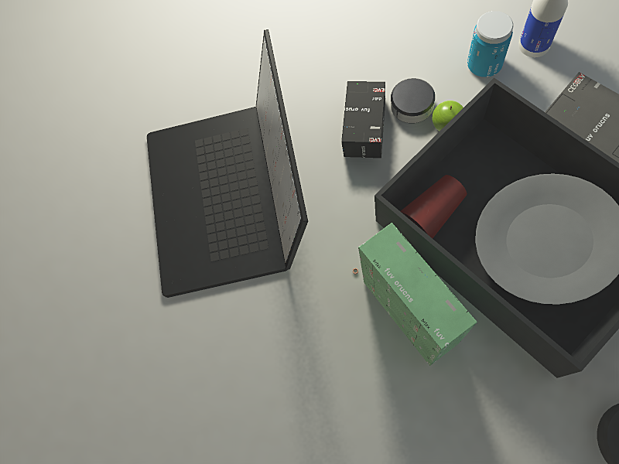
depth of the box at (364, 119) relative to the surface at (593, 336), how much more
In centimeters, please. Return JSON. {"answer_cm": 16.8}
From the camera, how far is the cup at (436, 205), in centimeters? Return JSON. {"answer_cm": 93.1}
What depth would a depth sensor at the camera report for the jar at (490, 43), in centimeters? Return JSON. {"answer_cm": 99.0}
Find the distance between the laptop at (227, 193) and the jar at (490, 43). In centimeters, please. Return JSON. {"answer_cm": 56.0}
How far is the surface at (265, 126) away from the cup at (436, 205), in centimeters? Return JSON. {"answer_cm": 34.6}
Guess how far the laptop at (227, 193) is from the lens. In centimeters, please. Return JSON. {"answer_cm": 105.8}
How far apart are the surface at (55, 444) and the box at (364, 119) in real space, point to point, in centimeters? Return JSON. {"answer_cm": 80.1}
